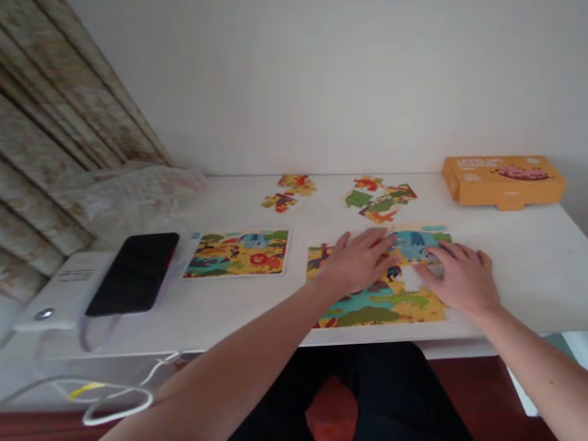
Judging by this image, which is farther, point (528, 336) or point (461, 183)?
point (461, 183)

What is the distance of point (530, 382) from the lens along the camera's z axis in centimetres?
27.9

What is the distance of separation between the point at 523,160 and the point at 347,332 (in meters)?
0.580

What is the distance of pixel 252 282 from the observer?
20.85 inches

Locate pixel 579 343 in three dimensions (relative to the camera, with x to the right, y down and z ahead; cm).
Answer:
(63.0, 37.4, 56.5)

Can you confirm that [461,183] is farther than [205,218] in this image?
No

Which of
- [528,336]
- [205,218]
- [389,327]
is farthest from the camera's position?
[205,218]

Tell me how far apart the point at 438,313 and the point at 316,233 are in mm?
273

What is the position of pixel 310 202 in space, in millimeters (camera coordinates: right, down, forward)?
(39, -52, 647)

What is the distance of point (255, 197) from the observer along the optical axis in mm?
682

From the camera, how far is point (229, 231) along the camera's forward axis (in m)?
0.620

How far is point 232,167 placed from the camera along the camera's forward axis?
0.754 metres

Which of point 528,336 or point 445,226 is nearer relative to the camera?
point 528,336

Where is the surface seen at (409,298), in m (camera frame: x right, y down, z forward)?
(0.176, 0.160, 0.447)

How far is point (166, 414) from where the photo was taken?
290 millimetres

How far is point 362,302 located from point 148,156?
1.880ft

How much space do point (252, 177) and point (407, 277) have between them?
0.447m

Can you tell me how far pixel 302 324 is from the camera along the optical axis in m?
0.379

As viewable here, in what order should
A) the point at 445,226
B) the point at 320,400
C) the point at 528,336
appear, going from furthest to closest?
the point at 320,400, the point at 445,226, the point at 528,336

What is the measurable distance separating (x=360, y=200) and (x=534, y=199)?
14.24 inches

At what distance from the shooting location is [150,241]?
600mm

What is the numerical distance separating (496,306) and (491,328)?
0.130 feet

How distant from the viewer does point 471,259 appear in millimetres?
432
